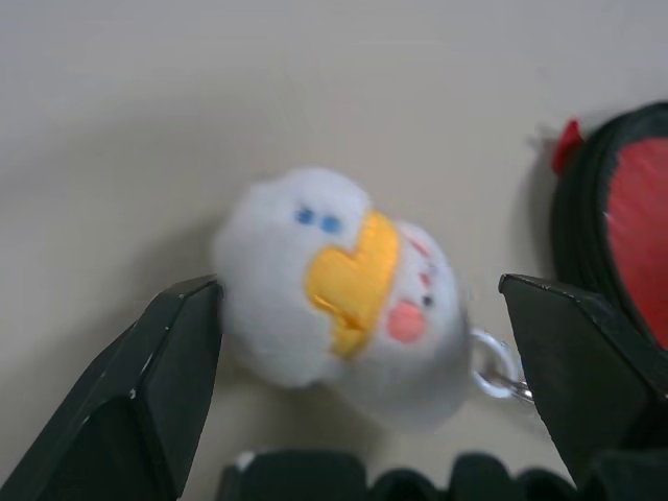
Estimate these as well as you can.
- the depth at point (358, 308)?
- 8.6 cm
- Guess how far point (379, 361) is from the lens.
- 9.0 cm
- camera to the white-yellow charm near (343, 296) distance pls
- 8.6 cm
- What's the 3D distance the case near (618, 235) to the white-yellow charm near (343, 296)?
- 11.8 cm
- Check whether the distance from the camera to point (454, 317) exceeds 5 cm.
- yes
